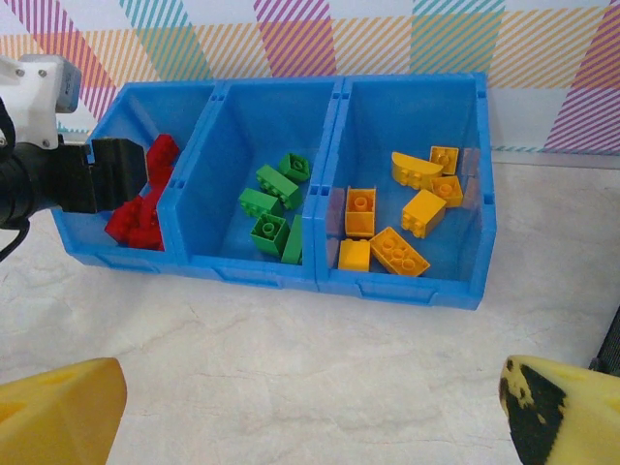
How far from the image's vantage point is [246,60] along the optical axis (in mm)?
490

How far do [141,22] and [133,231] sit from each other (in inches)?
10.40

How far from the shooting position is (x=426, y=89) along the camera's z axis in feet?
1.38

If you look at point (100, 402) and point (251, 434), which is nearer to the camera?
point (100, 402)

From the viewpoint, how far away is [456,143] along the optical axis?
0.47 m

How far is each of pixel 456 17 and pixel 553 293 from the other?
11.69 inches

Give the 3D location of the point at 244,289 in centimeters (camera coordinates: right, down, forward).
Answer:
(-7.1, 6.4, 44.4)

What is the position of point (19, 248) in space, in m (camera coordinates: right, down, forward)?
(-0.411, 0.021, 0.541)

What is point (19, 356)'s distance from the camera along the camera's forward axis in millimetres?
446

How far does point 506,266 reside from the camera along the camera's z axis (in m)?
0.40

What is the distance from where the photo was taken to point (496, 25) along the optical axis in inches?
15.13

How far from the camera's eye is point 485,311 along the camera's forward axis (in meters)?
0.38

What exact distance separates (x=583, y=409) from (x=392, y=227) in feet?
1.27

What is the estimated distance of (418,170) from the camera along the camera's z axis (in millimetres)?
449

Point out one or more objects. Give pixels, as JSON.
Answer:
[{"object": "bin", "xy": [248, 218]}]

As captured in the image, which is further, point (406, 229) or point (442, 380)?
point (406, 229)

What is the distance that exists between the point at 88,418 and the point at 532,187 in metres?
0.50

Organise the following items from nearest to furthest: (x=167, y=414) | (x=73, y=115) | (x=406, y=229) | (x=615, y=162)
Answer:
(x=167, y=414) < (x=406, y=229) < (x=615, y=162) < (x=73, y=115)
